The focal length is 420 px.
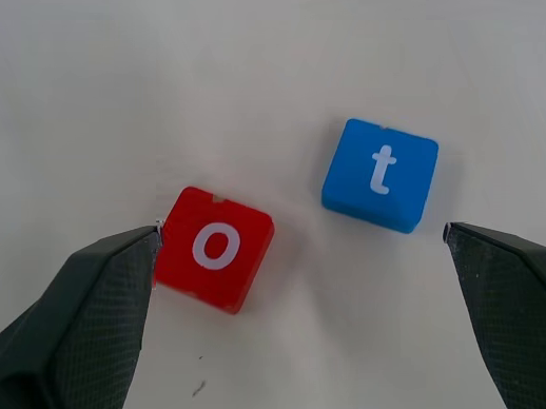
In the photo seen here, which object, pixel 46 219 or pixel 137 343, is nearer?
pixel 137 343

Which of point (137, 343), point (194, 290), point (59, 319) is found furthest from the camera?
point (194, 290)

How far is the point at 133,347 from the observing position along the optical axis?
3.38 inches

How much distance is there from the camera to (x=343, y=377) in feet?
0.419

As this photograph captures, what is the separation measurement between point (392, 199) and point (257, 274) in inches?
2.06

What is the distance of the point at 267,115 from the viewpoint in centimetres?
16.9

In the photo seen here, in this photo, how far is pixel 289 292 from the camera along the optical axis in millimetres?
140

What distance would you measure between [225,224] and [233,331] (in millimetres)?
35

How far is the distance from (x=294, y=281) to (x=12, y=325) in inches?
3.57

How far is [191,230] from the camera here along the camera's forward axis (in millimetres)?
142

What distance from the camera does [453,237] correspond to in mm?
102

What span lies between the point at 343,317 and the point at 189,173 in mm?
77

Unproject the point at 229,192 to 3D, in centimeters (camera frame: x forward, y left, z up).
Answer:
(15.6, 1.6, 0.4)

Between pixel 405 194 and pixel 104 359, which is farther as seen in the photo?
pixel 405 194

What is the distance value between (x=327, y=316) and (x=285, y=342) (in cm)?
1.6

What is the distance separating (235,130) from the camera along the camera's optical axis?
16.7 cm

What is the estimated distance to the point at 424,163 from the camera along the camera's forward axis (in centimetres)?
14.2

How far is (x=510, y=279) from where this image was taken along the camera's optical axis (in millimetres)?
75

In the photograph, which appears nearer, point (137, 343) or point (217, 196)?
point (137, 343)

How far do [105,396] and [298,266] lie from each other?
0.082m

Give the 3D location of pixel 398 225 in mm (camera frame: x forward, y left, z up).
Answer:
(140, -43, -7)

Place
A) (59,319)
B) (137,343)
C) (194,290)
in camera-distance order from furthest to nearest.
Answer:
(194,290)
(137,343)
(59,319)

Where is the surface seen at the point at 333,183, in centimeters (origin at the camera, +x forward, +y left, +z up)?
(14.3, -2.1, 0.7)
